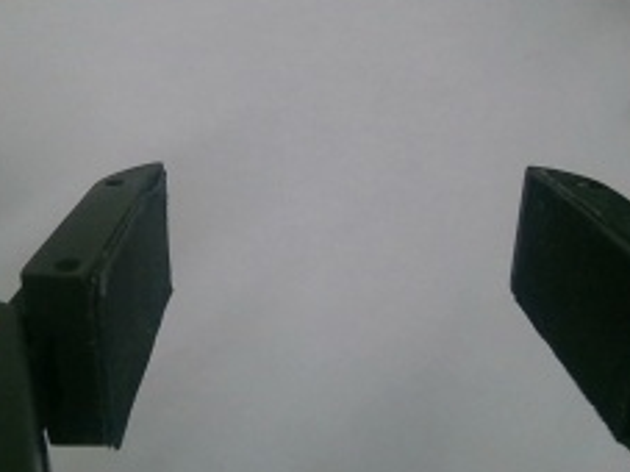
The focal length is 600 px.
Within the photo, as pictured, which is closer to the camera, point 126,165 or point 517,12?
point 126,165

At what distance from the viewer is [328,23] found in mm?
251

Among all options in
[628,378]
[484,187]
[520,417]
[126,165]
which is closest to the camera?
[628,378]

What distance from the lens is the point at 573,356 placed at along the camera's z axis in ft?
0.31

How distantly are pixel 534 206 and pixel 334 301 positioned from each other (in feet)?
0.34

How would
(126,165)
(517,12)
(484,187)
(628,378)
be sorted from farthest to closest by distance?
(517,12)
(484,187)
(126,165)
(628,378)

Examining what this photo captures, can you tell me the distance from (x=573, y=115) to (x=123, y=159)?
0.21 meters

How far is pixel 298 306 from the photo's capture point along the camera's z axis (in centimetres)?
19.5

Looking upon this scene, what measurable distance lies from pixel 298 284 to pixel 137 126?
75 mm

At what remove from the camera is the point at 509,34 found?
296mm

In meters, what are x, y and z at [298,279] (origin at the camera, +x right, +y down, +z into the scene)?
(-0.006, 0.014, 0.199)

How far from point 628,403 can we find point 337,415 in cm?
11.6

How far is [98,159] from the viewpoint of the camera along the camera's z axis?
187mm

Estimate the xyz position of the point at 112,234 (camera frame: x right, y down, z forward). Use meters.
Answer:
(-0.028, 0.000, 0.081)

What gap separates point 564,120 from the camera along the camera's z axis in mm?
285

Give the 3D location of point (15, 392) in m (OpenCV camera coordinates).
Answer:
(-0.030, 0.016, 0.060)

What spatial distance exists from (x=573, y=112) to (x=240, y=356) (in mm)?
204

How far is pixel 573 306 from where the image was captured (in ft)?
0.30

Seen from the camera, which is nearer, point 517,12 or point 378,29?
point 378,29

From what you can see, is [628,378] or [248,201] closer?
[628,378]

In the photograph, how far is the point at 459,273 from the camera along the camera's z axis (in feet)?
0.74

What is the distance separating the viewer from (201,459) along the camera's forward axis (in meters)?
0.17

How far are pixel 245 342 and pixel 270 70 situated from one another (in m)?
0.11
